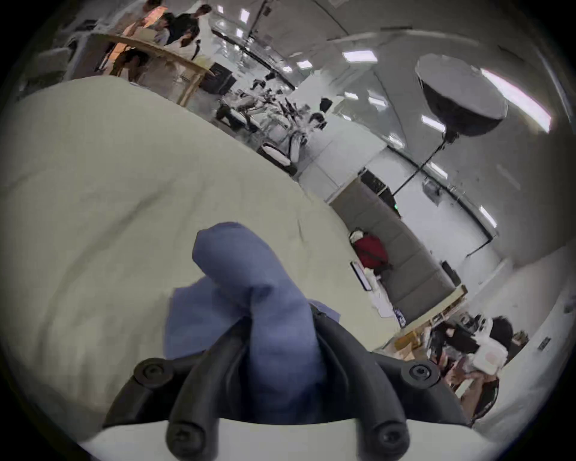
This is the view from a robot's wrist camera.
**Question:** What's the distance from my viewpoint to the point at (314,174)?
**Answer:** 3.31m

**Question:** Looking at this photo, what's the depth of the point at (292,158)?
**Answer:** 2.64m

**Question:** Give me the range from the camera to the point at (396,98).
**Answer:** 4.51m

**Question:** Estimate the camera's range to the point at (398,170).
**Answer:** 6.10m

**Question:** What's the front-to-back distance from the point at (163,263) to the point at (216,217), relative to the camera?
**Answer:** 0.15m

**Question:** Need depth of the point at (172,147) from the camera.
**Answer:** 0.38m

